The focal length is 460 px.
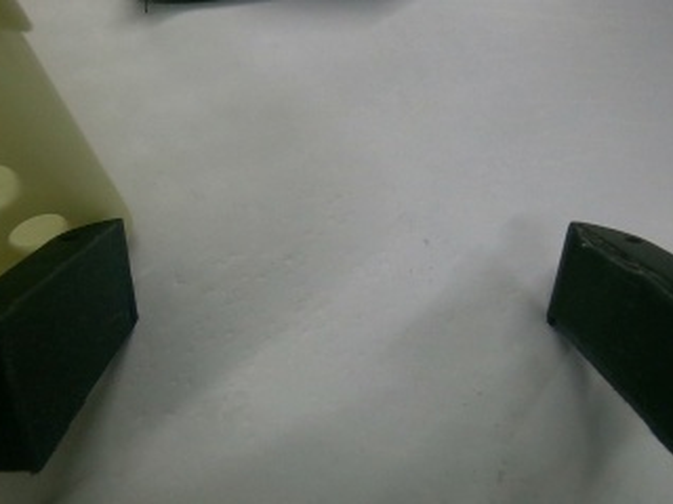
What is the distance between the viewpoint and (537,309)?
0.336 ft

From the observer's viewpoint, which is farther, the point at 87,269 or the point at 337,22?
the point at 337,22

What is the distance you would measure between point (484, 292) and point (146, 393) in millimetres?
75

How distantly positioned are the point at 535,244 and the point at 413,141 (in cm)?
3.9

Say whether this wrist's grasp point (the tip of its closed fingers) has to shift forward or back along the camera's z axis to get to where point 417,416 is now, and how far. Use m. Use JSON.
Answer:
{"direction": "back", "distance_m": 0.021}

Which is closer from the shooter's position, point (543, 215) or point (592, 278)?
point (592, 278)

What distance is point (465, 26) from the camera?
0.14 metres

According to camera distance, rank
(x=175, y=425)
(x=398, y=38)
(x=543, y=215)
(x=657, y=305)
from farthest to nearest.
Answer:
(x=398, y=38), (x=543, y=215), (x=175, y=425), (x=657, y=305)

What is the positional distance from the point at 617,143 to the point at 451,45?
5.3cm

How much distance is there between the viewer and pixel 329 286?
0.10 meters

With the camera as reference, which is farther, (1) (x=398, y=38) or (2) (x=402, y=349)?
(1) (x=398, y=38)

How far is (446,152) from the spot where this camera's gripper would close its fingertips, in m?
0.04

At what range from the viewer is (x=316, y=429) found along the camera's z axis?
8.9 centimetres

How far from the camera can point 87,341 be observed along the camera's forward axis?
0.235 ft

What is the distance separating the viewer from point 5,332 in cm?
5.6

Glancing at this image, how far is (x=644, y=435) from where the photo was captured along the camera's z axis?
0.09 m

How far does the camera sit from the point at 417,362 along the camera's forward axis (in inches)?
3.77

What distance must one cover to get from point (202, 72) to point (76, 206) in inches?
2.50

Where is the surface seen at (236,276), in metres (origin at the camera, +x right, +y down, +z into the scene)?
(-0.022, 0.005, 0.101)

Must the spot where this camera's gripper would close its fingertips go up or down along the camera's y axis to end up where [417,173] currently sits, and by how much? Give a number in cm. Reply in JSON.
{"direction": "up", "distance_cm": 2.2}

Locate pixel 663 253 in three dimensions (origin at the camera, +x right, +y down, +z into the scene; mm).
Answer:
(53, 0, 77)

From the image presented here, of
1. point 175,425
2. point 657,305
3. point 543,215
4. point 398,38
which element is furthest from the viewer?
point 398,38

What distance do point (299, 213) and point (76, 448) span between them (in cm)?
6.7

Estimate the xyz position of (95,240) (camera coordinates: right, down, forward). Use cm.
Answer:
(-4.1, -0.2, 7.5)

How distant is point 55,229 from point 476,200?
9.1 cm

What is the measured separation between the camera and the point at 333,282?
0.334 feet

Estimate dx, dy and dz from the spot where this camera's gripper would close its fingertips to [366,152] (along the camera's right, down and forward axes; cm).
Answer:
(0.3, -2.7, 0.5)
